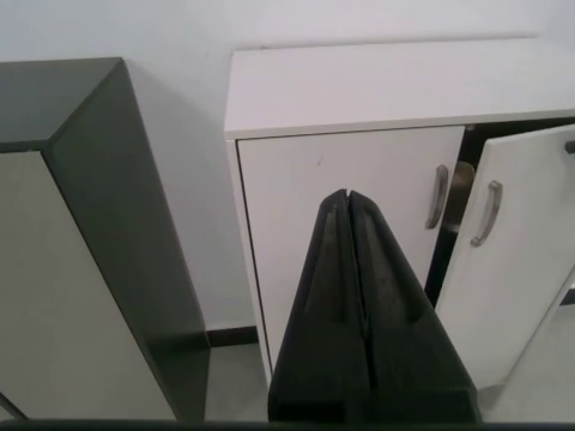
what is distance between the surface at (243, 356) and the surface at (139, 408)
Measure in centimetres.

My estimate is 32.9 centimetres.

Who's closer to the camera, the surface at (300, 204) or the surface at (139, 408)?

the surface at (300, 204)

What's the distance from my viewpoint to the surface at (452, 121) (centimetres)?

Depth: 39.0 centimetres.

